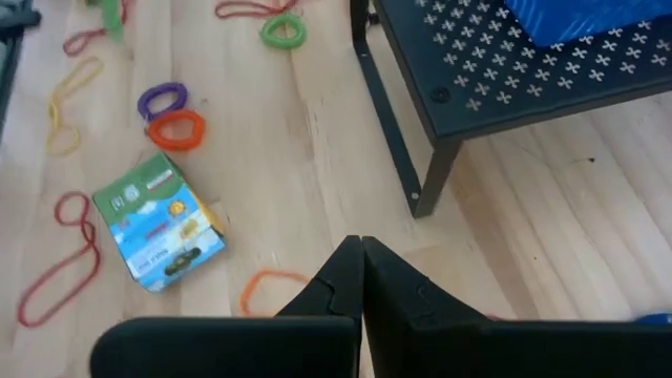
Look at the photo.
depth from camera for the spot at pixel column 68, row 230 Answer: 32 cm
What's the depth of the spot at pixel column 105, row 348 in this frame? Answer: 3 cm
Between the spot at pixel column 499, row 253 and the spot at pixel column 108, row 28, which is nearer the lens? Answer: the spot at pixel column 499, row 253
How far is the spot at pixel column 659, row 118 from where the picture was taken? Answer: 30 cm
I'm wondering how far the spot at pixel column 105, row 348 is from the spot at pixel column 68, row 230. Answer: 36 cm
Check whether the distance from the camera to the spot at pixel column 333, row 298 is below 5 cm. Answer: no
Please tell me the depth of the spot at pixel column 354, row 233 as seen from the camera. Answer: 29 cm
